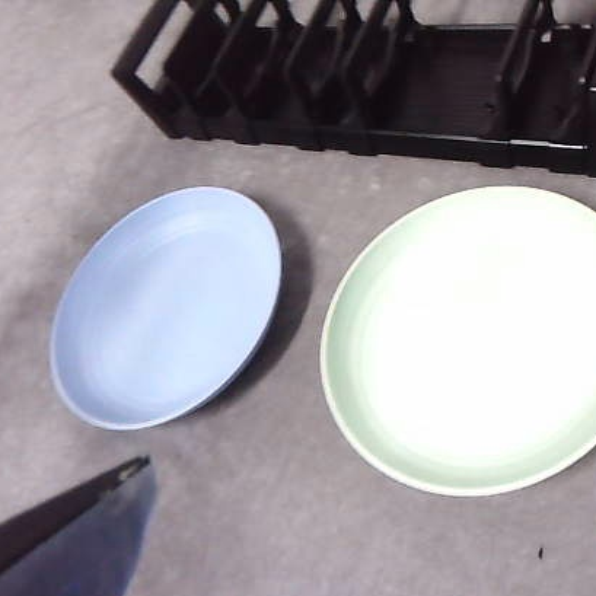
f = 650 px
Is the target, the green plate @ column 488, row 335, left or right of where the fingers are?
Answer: right
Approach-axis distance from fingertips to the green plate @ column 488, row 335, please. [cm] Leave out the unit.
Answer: 27.2
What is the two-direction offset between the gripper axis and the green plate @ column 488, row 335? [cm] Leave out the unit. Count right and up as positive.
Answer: (6.0, -7.0)
